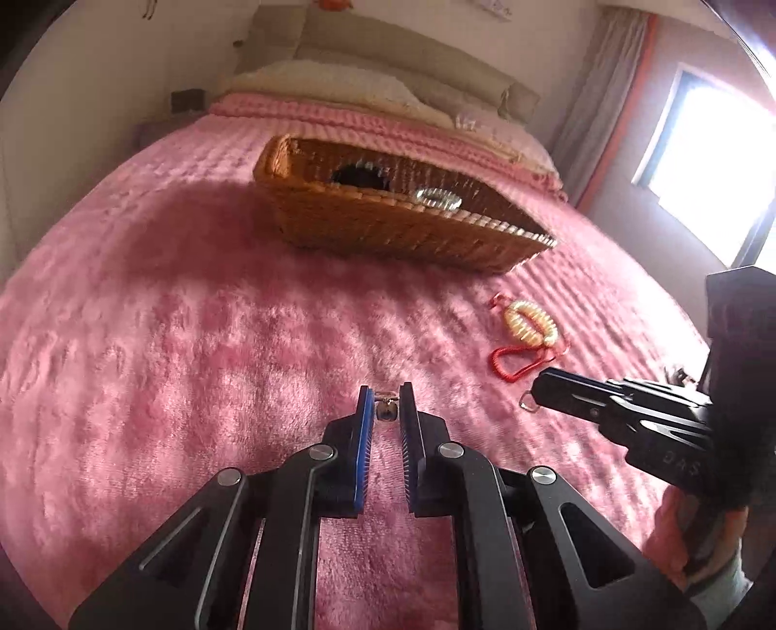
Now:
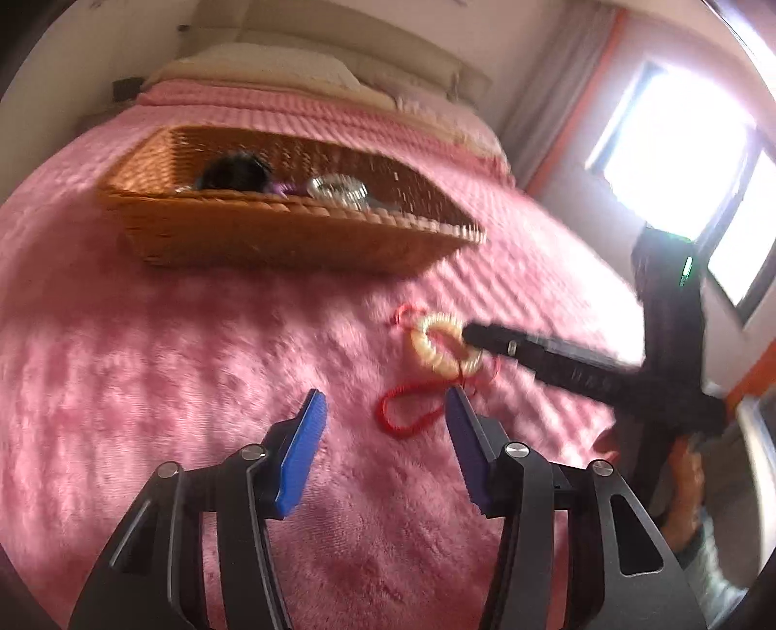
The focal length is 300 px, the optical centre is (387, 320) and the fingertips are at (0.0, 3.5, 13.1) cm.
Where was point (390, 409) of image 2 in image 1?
[498, 362]
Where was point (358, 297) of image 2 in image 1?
[464, 285]
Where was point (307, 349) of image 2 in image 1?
[435, 317]
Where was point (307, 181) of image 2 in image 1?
[409, 192]
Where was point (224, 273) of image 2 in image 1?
[359, 258]
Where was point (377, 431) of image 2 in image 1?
[492, 374]
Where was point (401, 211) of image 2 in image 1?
[492, 219]
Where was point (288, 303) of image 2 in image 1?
[415, 284]
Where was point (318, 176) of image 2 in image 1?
[416, 187]
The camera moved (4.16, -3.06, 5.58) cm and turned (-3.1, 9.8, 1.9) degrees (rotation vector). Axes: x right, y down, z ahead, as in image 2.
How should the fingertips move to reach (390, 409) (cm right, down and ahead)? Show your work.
Match in image 1: (498, 362)
Lens distortion: small
With the camera's turn undone = (498, 362) rotated by (3.1, -9.8, -1.9) degrees = (443, 341)
Parallax in y = 341 − 409 = -68 px
Pixels from centre = 341 − 320 = 21 px
Depth = (focal length × move down − pixels from centre × move ahead) ÷ parallax = (300 × (-3.06) − 21 × 5.58) ÷ (-68) = (-918 − 117.18) ÷ (-68) = -1035.18 ÷ (-68) = 15.2 cm
Right of the camera ≈ 0.1 cm
Down from the camera ≈ 4.7 cm
From the fingertips = (right, down, depth) − fingertips = (0.1, 4.7, 15.2) − (0.0, 3.5, 13.1) = (0.1, 1.2, 2.1) cm
Is that point where the fingertips would close? no
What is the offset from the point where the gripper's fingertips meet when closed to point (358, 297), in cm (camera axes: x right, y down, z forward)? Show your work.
Match in image 1: (464, 285)
Lens distortion: small
With the camera's turn undone = (464, 285) rotated by (3.1, -9.8, -1.9) degrees = (410, 268)
Parallax in x = 410 − 358 = 52 px
Pixels from centre = 410 − 387 = 23 px
Depth = (focal length × move right − pixels from centre × move ahead) ÷ parallax = (300 × 4.16 − 23 × 5.58) ÷ 52 = (1248 − 128.34) ÷ 52 = 1119.66 ÷ 52 = 21.5 cm
Right of the camera = (x − centre x) × depth ÷ focal length = (358 − 387) × 21.5 ÷ 300 = -2.1 cm
Down from the camera = (y − centre y) × depth ÷ focal length = (297 − 320) × 21.5 ÷ 300 = -1.6 cm
From the fingertips = (right, down, depth) − fingertips = (-2.1, -1.6, 21.5) − (0.0, 3.5, 13.1) = (-2.1, -5.1, 8.4) cm
Is that point where the fingertips would close? no
